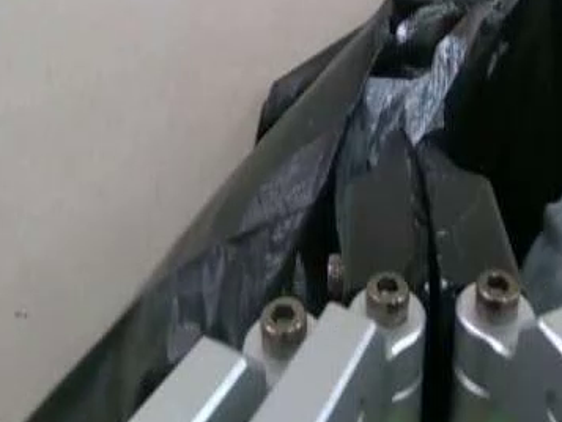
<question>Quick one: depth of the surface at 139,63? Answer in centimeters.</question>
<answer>Estimated at 31.1 cm.</answer>
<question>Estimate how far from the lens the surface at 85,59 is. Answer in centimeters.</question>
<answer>Somewhere near 30.7 cm.</answer>
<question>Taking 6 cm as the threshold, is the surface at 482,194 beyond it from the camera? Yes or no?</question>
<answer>Yes</answer>
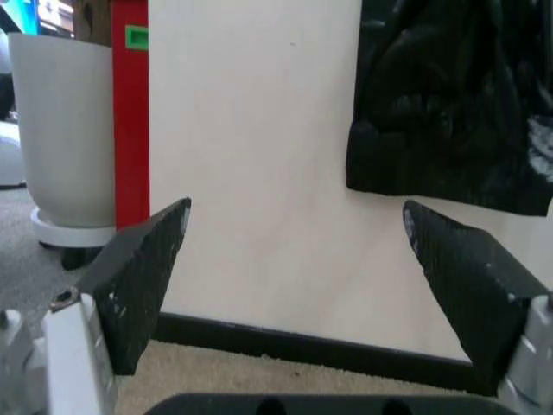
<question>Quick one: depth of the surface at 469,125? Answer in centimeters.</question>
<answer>Estimated at 45.4 cm.</answer>
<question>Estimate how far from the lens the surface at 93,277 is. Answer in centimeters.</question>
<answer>Somewhere near 8.0 cm.</answer>
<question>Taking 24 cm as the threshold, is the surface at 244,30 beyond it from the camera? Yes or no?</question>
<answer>Yes</answer>
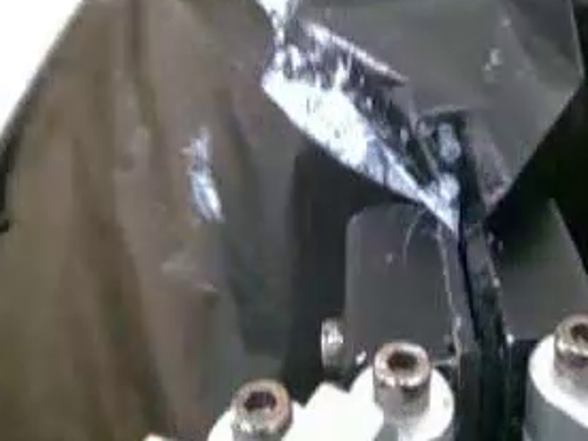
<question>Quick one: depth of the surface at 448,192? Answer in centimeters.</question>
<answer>Estimated at 11.0 cm.</answer>
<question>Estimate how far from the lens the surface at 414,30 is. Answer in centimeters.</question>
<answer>Somewhere near 11.8 cm.</answer>
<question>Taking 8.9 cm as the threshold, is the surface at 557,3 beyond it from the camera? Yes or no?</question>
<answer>Yes</answer>
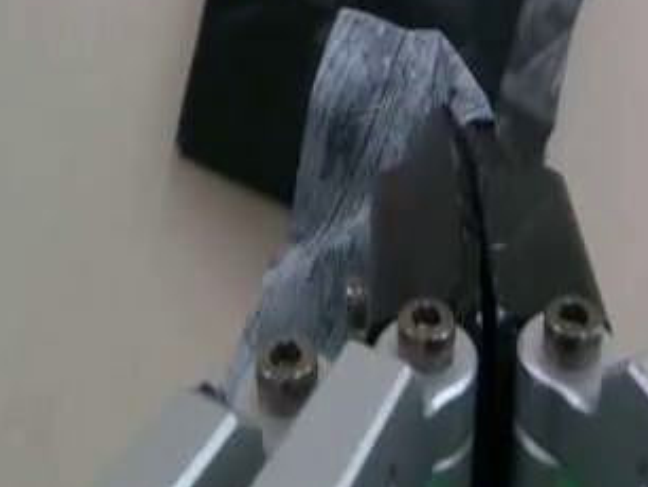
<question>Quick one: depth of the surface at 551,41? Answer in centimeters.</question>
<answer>Estimated at 51.8 cm.</answer>
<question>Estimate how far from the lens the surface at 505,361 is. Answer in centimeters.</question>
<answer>Somewhere near 9.3 cm.</answer>
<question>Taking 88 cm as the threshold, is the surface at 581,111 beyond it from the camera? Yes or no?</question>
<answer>No</answer>
